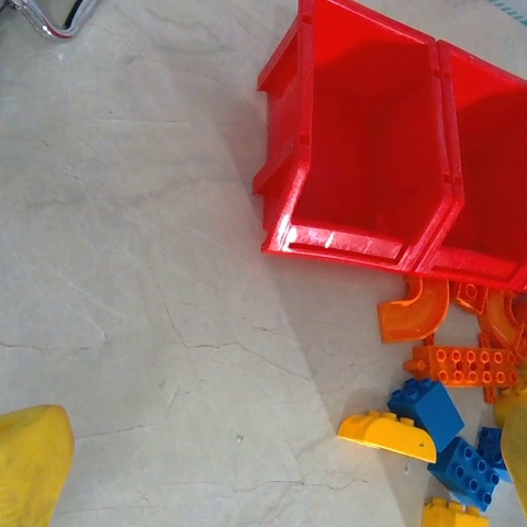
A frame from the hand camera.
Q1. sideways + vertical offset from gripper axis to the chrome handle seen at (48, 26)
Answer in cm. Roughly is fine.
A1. 15 left; 9 up

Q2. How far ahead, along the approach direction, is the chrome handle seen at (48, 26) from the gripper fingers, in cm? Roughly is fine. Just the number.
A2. 24

